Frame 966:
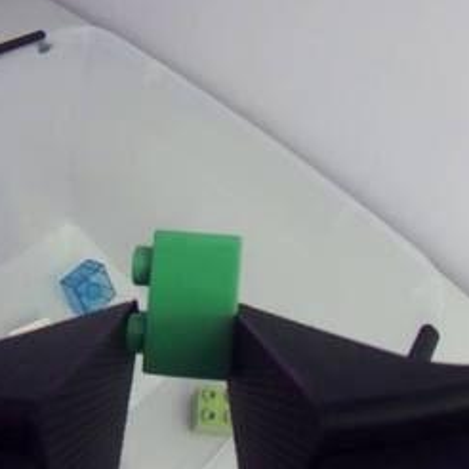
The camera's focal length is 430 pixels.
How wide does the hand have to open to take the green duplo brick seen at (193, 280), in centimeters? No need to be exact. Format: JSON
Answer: {"result_cm": 2}
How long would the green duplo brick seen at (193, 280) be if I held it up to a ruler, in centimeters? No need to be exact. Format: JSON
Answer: {"result_cm": 3}
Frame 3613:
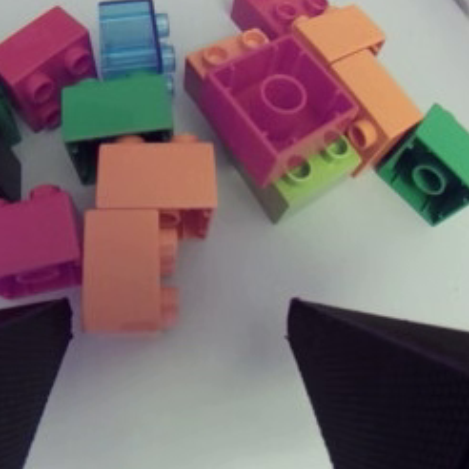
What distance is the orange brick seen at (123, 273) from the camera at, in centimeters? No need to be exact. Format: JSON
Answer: {"result_cm": 10}
